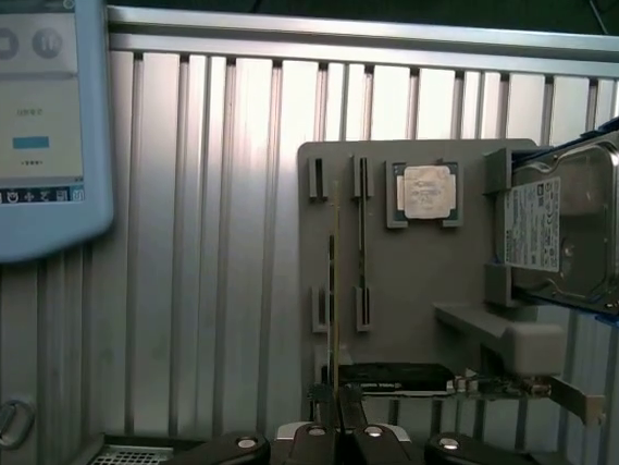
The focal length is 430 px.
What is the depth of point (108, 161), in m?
0.34
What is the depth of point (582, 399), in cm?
26.4
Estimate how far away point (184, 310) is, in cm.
37.7
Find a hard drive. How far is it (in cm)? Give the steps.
Pixel: (574, 241)
Edges: (573, 143), (575, 307)
Size in the image = sqrt((575 - 573)^2 + (307 - 143)^2) = 164 px
True size ≈ 10.2 cm
Distance from the camera = focal length * true size / size in the image = 430 * 10.2 / 164 = 26.7 cm
